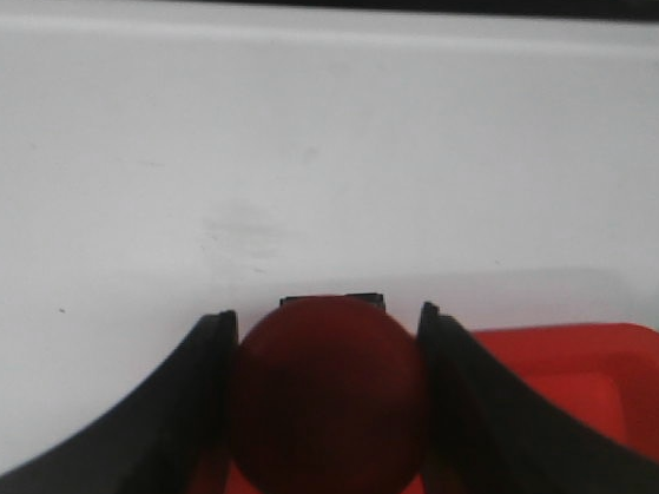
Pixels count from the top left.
Q: The spot at pixel (586, 198) and the spot at pixel (348, 287): distance (inches)?
A: 6
Q: Which one is closer to the lens, the spot at pixel (308, 158) or the spot at pixel (419, 422), in this image?
A: spot at pixel (419, 422)
Q: Quick one: depth of the spot at pixel (198, 119) (inches)?
A: 12
Q: Find the distance between the spot at pixel (348, 287) and the camera. (in inches)
A: 12
Q: Which is the more faraway one, the spot at pixel (456, 388) or the spot at pixel (13, 24)?
A: spot at pixel (13, 24)
